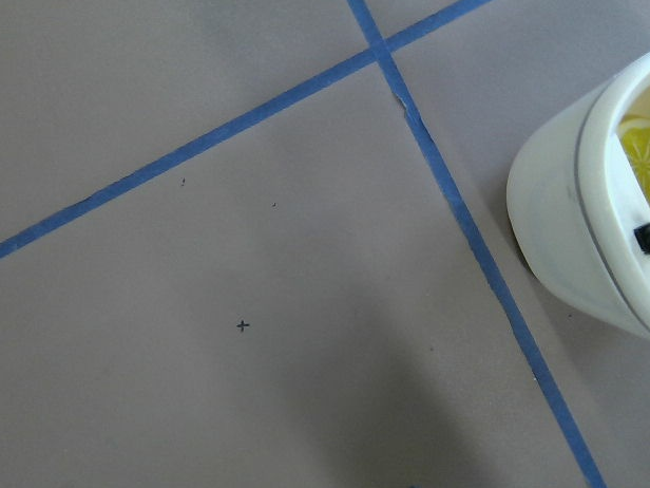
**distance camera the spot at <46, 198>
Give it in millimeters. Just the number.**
337

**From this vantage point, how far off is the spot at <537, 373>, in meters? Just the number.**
0.331

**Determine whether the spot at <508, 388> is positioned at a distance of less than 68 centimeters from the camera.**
yes

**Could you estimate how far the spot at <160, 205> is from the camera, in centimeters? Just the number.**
33.8

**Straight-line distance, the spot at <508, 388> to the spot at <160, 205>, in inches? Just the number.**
10.6

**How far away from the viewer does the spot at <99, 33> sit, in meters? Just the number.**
0.339

